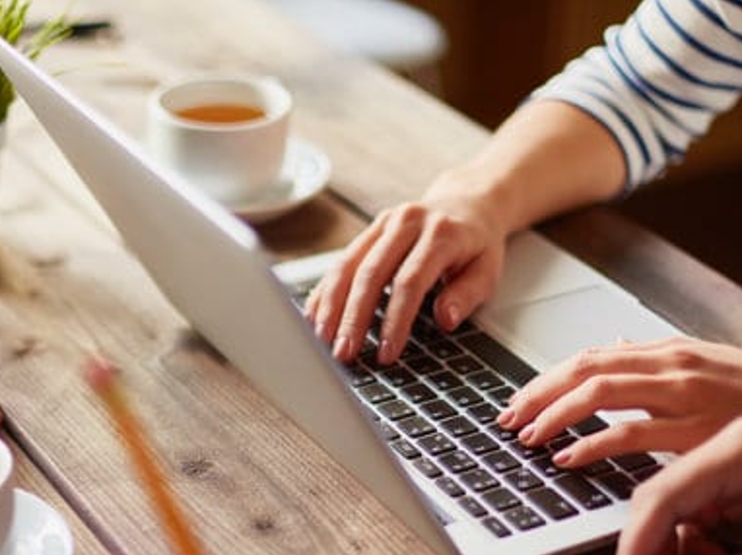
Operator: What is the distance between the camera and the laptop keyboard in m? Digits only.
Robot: 1.33
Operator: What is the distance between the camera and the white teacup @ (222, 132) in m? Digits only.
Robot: 1.56
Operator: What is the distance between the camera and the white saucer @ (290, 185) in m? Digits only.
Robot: 1.62
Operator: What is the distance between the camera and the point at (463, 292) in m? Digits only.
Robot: 1.45
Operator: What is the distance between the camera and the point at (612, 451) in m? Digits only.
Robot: 1.28
